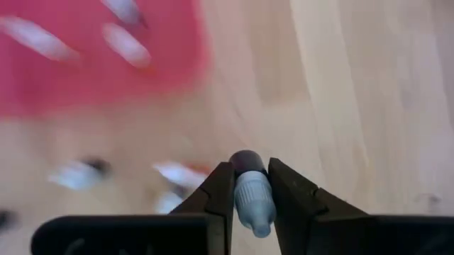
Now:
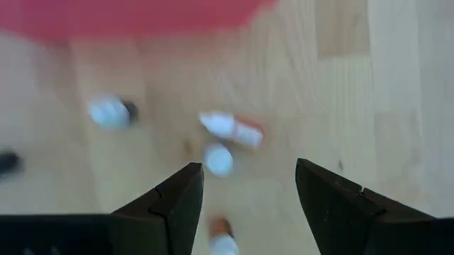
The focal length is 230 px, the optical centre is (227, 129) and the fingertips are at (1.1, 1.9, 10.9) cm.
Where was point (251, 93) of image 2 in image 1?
[202, 142]
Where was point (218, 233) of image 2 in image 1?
out of view
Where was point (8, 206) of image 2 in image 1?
out of view
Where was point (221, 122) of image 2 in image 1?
[175, 171]
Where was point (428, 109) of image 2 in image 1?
[372, 143]
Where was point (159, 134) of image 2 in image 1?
[126, 185]
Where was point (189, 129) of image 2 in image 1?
[151, 178]
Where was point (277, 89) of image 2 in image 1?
[225, 137]
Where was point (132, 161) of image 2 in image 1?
[105, 210]
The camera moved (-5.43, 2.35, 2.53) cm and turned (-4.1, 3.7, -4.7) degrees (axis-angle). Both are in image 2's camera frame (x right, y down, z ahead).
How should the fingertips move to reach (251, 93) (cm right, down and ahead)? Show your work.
Same point in image 1: (202, 142)
Lens distortion: small
Corrected for the turn = (202, 142) rotated by (4.1, -3.7, 4.7) degrees = (187, 123)
Disparity in x = 187 - 251 = -64 px
Pixels from centre = 187 - 227 = -40 px
Depth = (focal length * move right - pixels from centre * move ahead) / disparity = (230 * (-5.43) - (-40) * 2.53) / (-64) = (-1248.9 - (-101.2)) / (-64) = -1147.7 / (-64) = 17.9 cm
Right of the camera = (x - centre x) * depth / focal length = (251 - 227) * 17.9 / 230 = 1.9 cm
Down from the camera = (y - centre y) * depth / focal length = (93 - 129) * 17.9 / 230 = -2.8 cm
Offset = (right, down, depth) - fingertips = (1.9, -2.8, 17.9) - (1.1, 1.9, 10.9) = (0.8, -4.7, 7.0) cm
Between the fingers? no
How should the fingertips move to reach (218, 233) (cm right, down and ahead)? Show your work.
Same point in image 1: out of view, so can't triangulate
Estimated depth ~ 17.8 cm
Right of the camera = (x - centre x) * depth / focal length = (218 - 227) * 17.8 / 230 = -0.7 cm
Down from the camera = (y - centre y) * depth / focal length = (233 - 129) * 17.8 / 230 = 8.0 cm
Offset = (right, down, depth) - fingertips = (-0.7, 8.0, 17.8) - (1.1, 1.9, 10.9) = (-1.8, 6.1, 6.9) cm
Between the fingers? no
